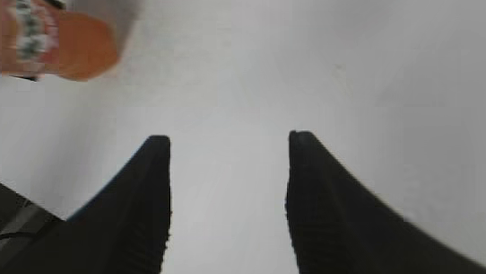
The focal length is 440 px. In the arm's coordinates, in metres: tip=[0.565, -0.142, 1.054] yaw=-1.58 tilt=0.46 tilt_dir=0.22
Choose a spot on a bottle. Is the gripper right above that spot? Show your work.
Bottle: pixel (34, 39)
Going straight down, the gripper lands at: (258, 111)
Offset right in the image ≈ -0.144 m
Offset up in the image ≈ 0.056 m
Image right, in the arm's axes = (cos(yaw), sin(yaw)) = (cos(-1.58), sin(-1.58)) = (-0.009, -1.000)
Image up, in the arm's axes = (-sin(yaw), cos(yaw)) = (1.000, -0.009)
Move = offset right × image right + offset up × image up = -0.144 × (-0.009, -1.000) + 0.056 × (1.000, -0.009) = (0.057, 0.143) m
New position = tip + move = (0.565, -0.142) + (0.057, 0.143) = (0.622, 0.001) m
Distance to move = √(0.057² + 0.143²) = 0.154 m
Lined up (within 0.02 m)? 0.154 ≥ 0.02, so no
